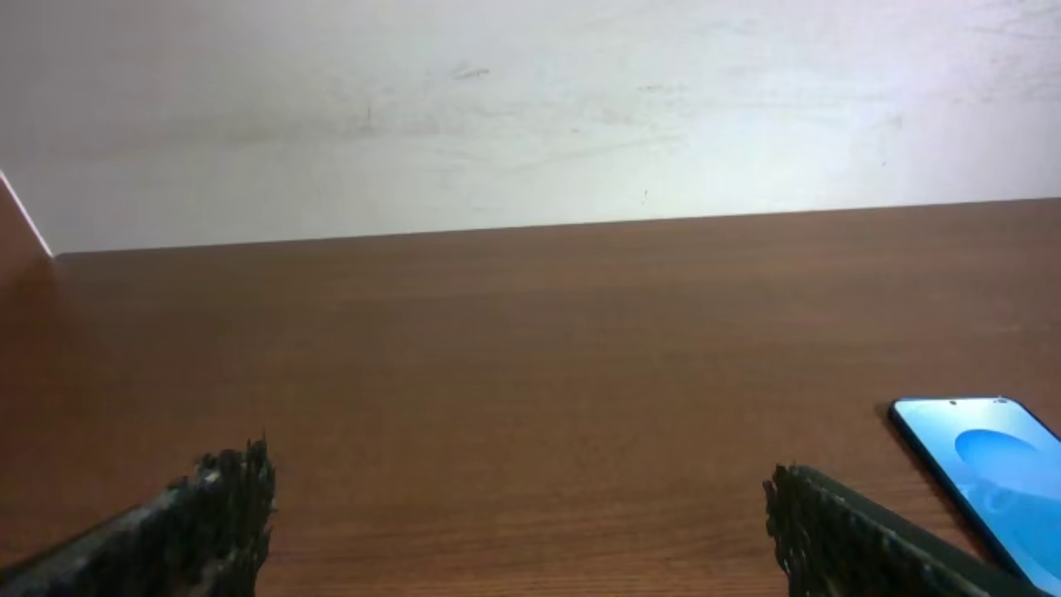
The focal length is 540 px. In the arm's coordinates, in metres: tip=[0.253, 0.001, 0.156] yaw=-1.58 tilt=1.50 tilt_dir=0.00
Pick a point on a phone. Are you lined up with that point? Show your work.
Phone: pixel (988, 448)
Where the gripper would land if lowered straight down: below the picture
Error right in the picture ≈ 0.249 m
Error up in the picture ≈ 0.156 m
Picture right, in the arm's axes = (cos(yaw), sin(yaw)) = (cos(-1.58), sin(-1.58)) = (-0.009, -1.000)
Picture up, in the arm's axes = (-sin(yaw), cos(yaw)) = (1.000, -0.009)
Move = error right * picture right + error up * picture up = 0.249 * (-0.009, -1.000) + 0.156 * (1.000, -0.009) = (0.154, -0.250) m
Target = tip + move = (0.253, 0.001) + (0.154, -0.250) = (0.407, -0.249) m
Length of the move = sqrt(0.154^2 + (-0.250)^2) = 0.294 m
Lined up (within 0.02 m)? 0.294 >= 0.02, so no
